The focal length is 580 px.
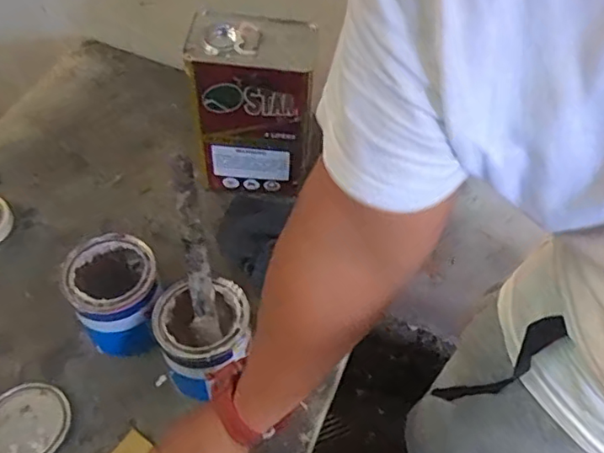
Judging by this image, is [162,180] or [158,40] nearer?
[162,180]

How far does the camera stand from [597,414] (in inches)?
18.14

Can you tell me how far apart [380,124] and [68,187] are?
0.733 meters

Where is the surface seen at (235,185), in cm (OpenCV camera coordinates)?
(-10.2, -6.3, 90.8)

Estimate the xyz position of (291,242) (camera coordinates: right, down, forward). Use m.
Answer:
(-0.006, 0.011, 0.379)

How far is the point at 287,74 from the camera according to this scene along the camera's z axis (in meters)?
0.732

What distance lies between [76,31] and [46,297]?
0.747 m

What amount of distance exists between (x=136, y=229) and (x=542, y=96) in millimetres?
717

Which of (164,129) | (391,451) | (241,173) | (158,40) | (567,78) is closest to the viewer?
(567,78)

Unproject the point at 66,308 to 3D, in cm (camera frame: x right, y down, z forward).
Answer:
(-31.3, 10.9, 79.5)

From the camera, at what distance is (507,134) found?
266mm

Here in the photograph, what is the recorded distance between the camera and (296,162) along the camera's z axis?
2.829 ft

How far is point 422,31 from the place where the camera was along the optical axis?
24.4 centimetres

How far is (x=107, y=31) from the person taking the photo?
1.361 m

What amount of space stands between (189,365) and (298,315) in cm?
28.7

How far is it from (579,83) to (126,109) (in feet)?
2.976

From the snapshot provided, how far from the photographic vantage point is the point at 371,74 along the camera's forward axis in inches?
10.82

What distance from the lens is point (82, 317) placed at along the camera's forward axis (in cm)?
68.5

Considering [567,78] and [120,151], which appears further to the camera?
[120,151]

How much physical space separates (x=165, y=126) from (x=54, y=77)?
220 mm

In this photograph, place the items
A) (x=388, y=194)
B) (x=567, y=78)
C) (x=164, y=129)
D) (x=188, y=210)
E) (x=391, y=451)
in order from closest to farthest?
(x=567, y=78) < (x=388, y=194) < (x=188, y=210) < (x=164, y=129) < (x=391, y=451)

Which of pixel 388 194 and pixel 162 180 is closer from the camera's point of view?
pixel 388 194

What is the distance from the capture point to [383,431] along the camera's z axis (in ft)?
4.274
